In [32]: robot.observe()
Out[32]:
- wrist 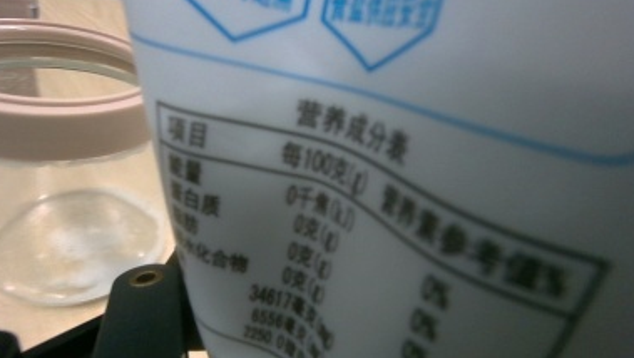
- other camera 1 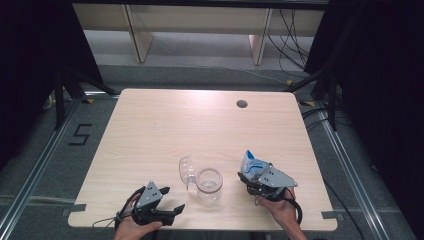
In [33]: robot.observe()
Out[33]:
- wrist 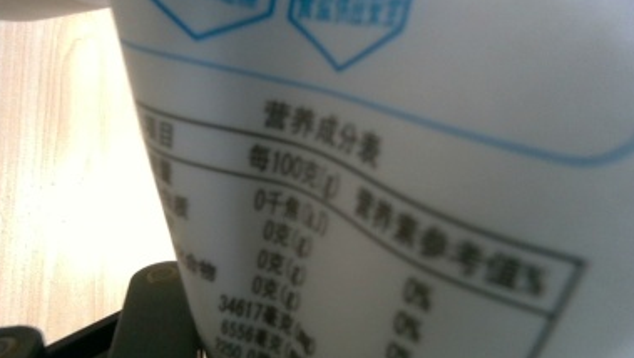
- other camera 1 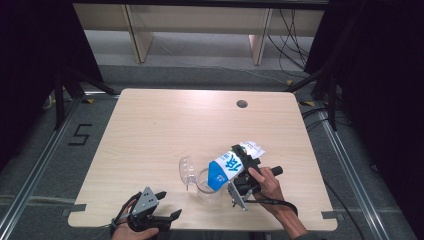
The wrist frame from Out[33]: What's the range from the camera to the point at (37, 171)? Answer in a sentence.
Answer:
I'd estimate 15.4 centimeters.
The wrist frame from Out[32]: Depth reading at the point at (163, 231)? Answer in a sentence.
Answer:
The camera is 19.5 centimeters from the point at (163, 231).
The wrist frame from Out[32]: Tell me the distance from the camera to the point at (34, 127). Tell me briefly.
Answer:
Roughly 10.0 centimeters from the viewpoint.
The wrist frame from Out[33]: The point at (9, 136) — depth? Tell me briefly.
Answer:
14.2 centimeters.
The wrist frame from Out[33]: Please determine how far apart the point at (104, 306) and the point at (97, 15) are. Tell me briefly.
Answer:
Around 16.4 centimeters, point to point.
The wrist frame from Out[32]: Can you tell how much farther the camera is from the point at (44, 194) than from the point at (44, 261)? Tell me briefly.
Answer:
3.1 centimeters farther.
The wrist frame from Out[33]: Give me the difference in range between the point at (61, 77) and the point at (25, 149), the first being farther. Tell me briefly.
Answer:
2.4 centimeters.
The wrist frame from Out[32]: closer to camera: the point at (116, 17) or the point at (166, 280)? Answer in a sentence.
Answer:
That's the point at (166, 280).
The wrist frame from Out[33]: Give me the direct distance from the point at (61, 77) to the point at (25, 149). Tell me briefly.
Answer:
Around 4.4 centimeters, point to point.
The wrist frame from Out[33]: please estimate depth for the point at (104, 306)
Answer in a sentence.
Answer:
The camera is 18.8 centimeters from the point at (104, 306).
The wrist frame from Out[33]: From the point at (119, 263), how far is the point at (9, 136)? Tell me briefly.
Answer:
Close to 9.2 centimeters.
